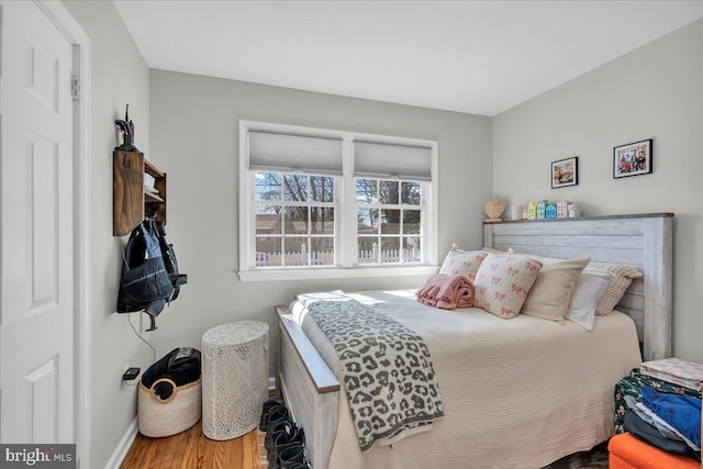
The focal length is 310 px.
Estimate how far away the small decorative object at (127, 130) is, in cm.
183.8
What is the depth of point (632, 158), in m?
2.287
